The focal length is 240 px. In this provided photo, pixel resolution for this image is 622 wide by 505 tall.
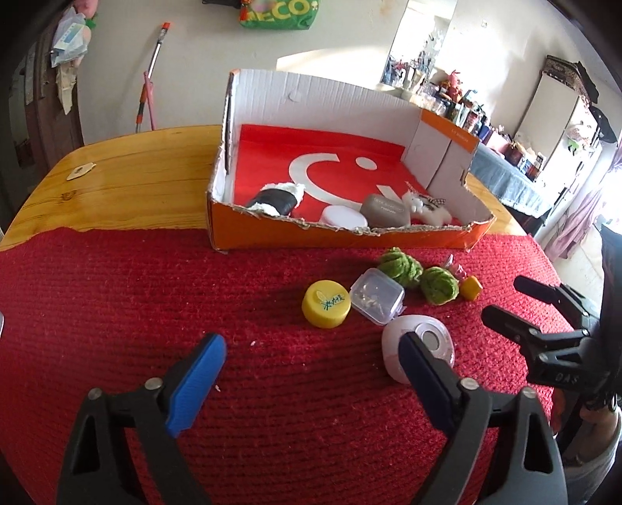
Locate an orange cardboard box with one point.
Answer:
(341, 233)

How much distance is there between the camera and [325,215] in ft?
0.62

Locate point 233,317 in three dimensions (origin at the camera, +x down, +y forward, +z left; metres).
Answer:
(0.026, 0.145, 0.046)

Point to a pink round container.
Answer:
[394,349]

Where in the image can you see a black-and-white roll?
(278,200)

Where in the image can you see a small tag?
(80, 171)

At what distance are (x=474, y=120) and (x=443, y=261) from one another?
1.03 meters

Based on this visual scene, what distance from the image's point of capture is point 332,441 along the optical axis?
112 mm

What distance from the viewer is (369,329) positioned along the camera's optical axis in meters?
0.16

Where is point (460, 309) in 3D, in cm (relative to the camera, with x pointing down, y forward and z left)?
(3.1, 19.0, -13.8)

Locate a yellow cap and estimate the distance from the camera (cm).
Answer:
(325, 303), 14.6 cm

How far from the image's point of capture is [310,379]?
0.434ft

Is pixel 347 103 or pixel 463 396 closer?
pixel 463 396

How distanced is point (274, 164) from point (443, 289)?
22.2 cm

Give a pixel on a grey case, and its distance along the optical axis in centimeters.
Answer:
(384, 211), 20.2 centimeters

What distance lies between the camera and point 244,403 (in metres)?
0.12

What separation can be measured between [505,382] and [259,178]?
0.32 metres

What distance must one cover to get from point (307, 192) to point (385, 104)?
191 millimetres

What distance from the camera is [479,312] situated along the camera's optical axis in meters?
0.19

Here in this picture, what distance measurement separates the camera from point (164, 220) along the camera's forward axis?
0.19m

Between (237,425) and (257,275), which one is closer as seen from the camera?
(237,425)

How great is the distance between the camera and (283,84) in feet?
0.77
